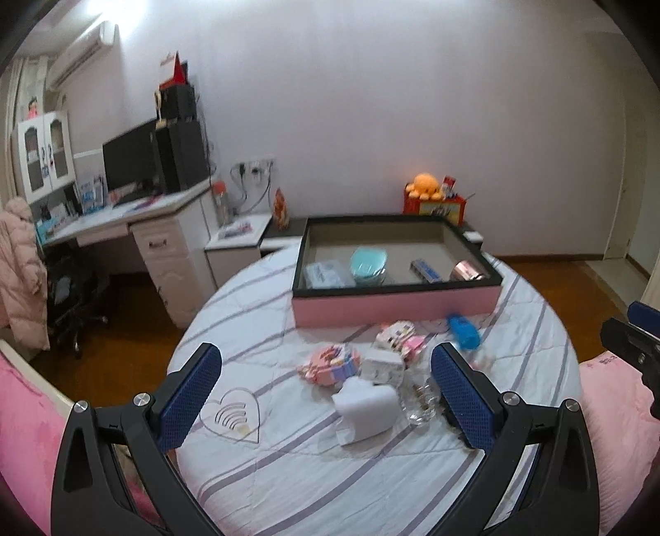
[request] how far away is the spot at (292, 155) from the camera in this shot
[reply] 131.9 cm.
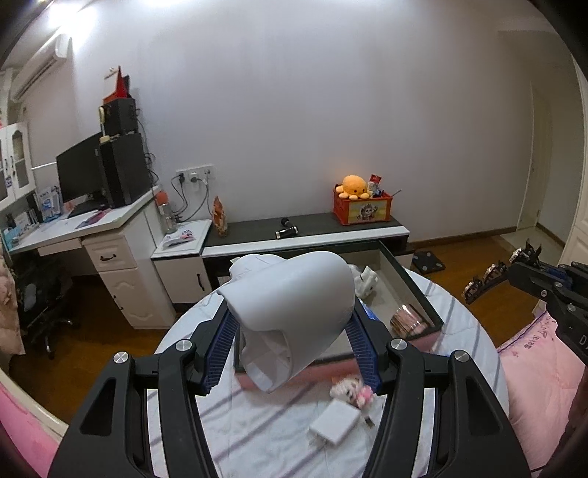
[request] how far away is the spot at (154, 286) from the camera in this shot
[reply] 107.5 cm.
